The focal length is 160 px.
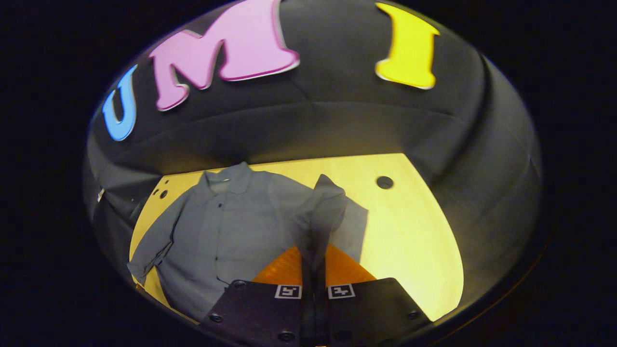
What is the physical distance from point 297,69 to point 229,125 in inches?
8.66

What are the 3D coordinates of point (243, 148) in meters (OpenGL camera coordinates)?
(-0.194, 0.099, -0.421)

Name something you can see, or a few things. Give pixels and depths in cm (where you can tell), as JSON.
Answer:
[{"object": "pinched sleeve", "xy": [320, 212]}, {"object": "garment", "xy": [231, 231], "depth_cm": 30.9}]

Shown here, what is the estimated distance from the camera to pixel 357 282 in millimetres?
72

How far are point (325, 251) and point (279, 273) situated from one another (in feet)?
0.161

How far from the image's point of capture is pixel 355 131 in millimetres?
393

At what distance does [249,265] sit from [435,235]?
416 millimetres

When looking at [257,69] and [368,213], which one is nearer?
[257,69]

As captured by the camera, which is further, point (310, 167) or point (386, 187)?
point (310, 167)

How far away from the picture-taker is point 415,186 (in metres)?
0.371

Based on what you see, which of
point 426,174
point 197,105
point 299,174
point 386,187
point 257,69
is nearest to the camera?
point 257,69

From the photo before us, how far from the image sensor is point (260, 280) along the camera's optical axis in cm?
7.6

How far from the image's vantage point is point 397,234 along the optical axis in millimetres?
277

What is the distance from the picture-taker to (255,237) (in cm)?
29.7

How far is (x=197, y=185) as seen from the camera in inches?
17.34

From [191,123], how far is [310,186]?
0.378 metres

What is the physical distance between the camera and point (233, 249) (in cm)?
27.3

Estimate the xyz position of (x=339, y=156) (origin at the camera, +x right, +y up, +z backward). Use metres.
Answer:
(0.099, 0.080, -0.500)
